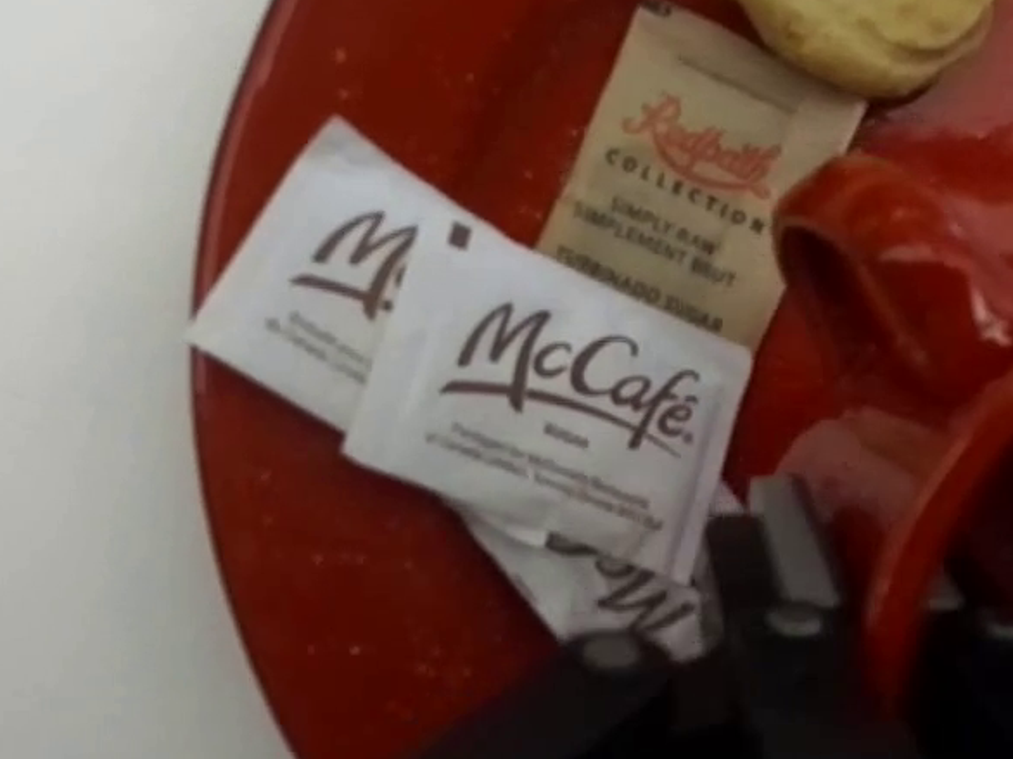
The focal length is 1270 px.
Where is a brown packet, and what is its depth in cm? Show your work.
Location: (718, 125)
Endpoints: (642, 299), (756, 47)
Span in the image = sqrt((756 - 642)^2 + (299 - 47)^2) = 277 px
True span ≈ 4.7 cm
Depth = focal length * true span / span in the image = 1270 * 4.7 / 277 = 21.5 cm
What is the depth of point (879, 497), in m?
0.143
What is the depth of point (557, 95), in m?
0.212
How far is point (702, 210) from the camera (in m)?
0.216
